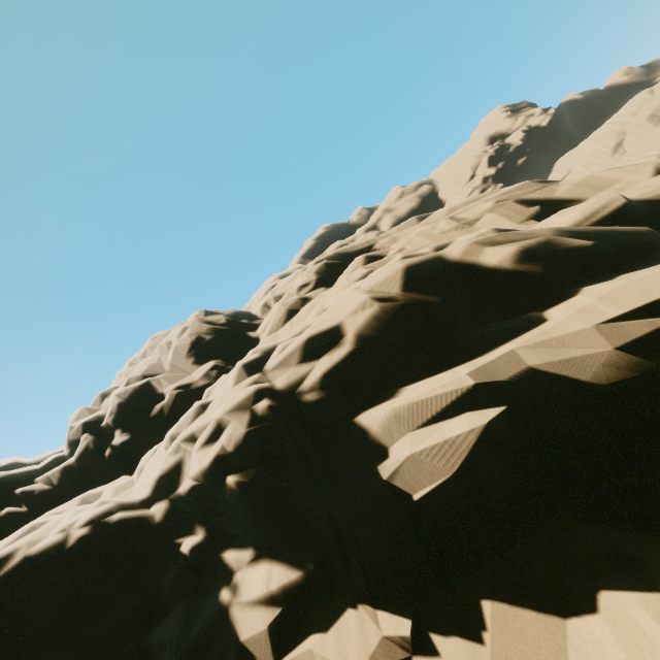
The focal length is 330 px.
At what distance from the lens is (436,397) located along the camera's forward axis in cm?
498

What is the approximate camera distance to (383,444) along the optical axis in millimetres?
5484

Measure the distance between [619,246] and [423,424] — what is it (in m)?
4.91

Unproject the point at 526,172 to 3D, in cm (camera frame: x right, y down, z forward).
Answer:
(3607, -2888, 6059)

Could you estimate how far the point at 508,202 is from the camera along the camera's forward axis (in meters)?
11.0

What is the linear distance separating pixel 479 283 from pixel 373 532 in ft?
15.9

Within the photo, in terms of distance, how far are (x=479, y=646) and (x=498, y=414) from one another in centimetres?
269

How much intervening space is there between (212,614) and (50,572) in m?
3.63

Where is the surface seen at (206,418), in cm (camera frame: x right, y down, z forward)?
(-291, 208, 779)

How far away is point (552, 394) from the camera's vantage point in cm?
443

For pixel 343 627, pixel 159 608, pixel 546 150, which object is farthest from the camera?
pixel 546 150

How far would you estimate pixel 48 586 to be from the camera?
21.8 feet

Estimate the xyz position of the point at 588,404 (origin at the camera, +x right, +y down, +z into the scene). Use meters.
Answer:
(3.36, 0.97, 4.29)

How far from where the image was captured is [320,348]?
7.39 meters

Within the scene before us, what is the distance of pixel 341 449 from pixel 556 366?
12.2 feet

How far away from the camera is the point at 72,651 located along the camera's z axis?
21.2 ft

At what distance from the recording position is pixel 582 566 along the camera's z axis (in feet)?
13.0

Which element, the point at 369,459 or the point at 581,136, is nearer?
the point at 369,459

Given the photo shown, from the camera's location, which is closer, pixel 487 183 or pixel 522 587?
pixel 522 587

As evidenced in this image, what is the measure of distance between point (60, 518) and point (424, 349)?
952 cm

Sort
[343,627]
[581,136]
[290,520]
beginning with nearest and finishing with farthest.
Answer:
[343,627] < [290,520] < [581,136]

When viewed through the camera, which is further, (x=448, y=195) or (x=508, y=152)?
(x=448, y=195)

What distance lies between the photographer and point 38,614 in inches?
253
